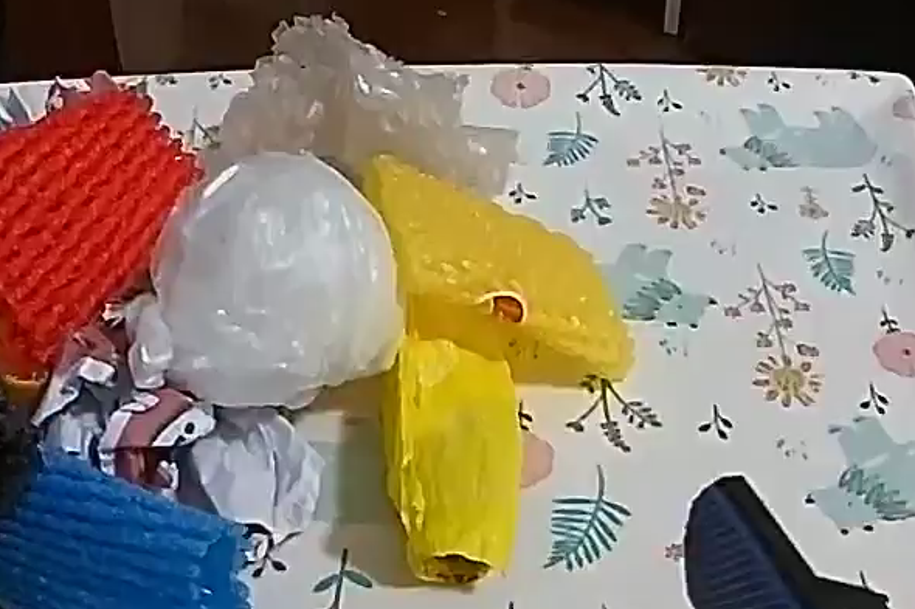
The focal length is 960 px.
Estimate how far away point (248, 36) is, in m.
1.639
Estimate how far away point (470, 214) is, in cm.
26.2
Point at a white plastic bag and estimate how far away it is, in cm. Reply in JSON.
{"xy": [272, 265], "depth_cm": 21.0}
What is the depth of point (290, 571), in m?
0.217
